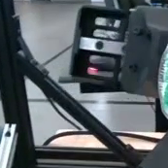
Input: Could you estimate how far the surface at (64,145) is from the camera?
Output: 696 millimetres
Input: Which one is farther, camera-wise: the surface at (140,77) or the surface at (74,60)?
Output: The surface at (74,60)
Input: Estimate the camera's range to the surface at (96,41).
Output: 236 millimetres
Input: Tell me: the surface at (167,65) or the surface at (48,13), which is nearer the camera?
Output: The surface at (167,65)
Input: Distance from the surface at (140,77) to the surface at (74,60)?
Output: 61 millimetres
